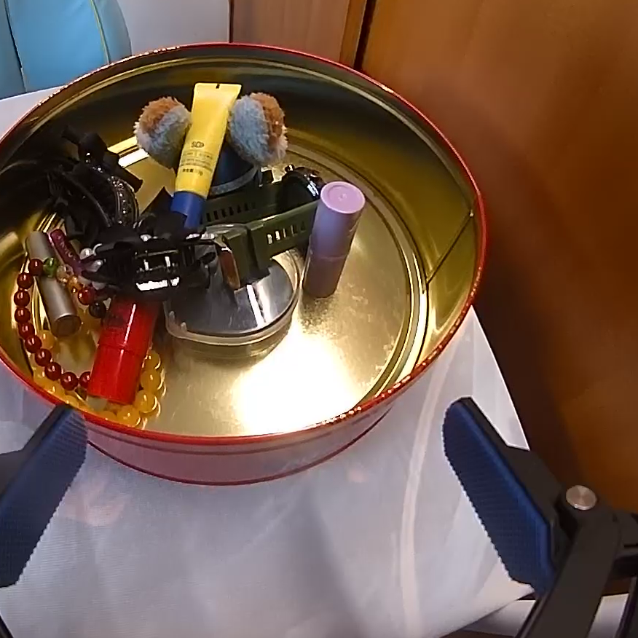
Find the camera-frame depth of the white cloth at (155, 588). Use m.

Roughly 0.170 metres.

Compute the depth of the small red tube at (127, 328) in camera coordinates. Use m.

I'd say 0.207 metres.

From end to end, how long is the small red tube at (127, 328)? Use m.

It comes to about 0.050 metres.

